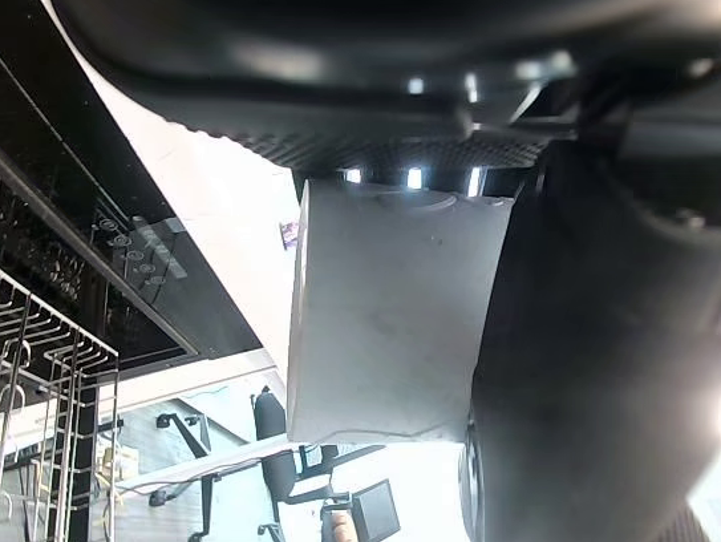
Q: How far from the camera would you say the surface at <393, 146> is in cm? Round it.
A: 6 centimetres.
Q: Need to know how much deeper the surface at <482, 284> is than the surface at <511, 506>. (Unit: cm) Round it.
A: 2 centimetres.
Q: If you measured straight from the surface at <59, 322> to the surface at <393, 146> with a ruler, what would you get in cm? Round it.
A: 64 centimetres.
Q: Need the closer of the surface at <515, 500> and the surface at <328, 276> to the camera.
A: The surface at <515, 500>.
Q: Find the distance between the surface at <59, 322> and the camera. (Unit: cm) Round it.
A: 55 centimetres.
